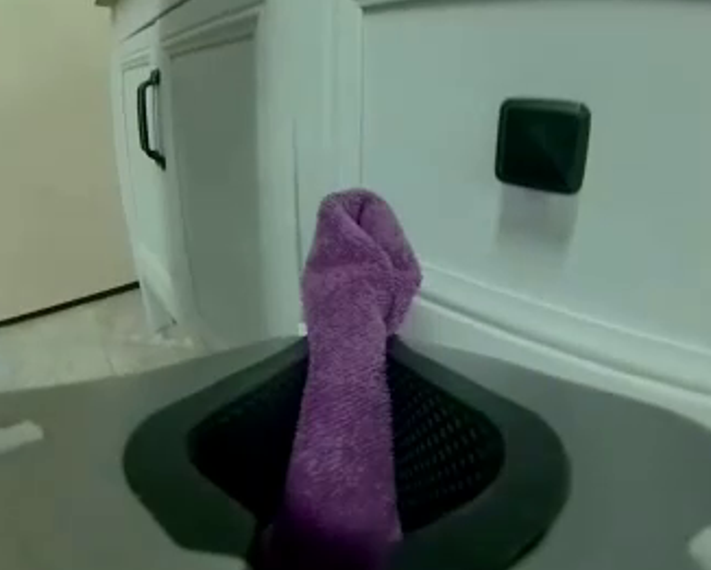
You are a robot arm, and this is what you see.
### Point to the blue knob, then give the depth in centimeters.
I'd need a view that shows the blue knob, and this one doesn't.

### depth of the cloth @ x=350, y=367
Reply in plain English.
About 10.7 cm from the camera.

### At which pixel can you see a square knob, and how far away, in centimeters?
x=544, y=145, 9.7 cm

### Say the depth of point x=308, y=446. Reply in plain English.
About 10.2 cm from the camera.

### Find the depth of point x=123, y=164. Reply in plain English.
I'd estimate 62.2 cm.

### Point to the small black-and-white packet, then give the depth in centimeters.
I can't find the small black-and-white packet in this picture.

